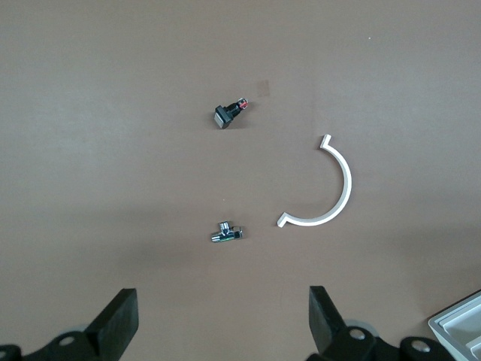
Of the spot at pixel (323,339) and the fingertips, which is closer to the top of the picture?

The fingertips are nearer the top of the picture than the spot at pixel (323,339).

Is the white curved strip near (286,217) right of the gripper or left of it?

My answer: right.

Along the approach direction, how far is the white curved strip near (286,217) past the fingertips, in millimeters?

386 millimeters along the approach axis.

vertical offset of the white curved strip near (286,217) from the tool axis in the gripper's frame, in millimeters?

Move the gripper 36 millimeters down.

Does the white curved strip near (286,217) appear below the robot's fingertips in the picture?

No.

